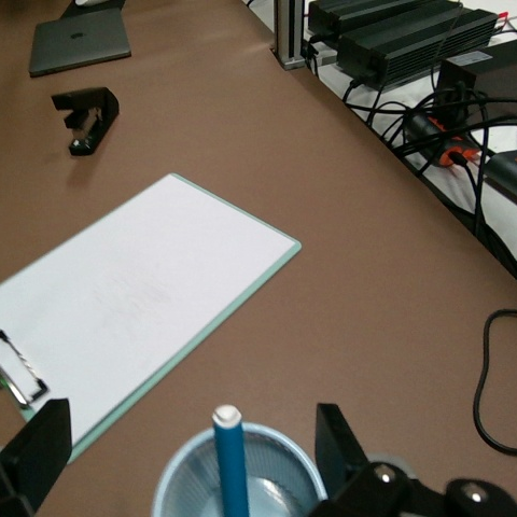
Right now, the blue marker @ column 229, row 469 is 0.079 meters from the gripper tips.
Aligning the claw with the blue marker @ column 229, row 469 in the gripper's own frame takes 0.014 meters to the right and 0.058 meters down.
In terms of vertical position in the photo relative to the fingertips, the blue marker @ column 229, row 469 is further down.
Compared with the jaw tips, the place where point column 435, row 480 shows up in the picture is lower.
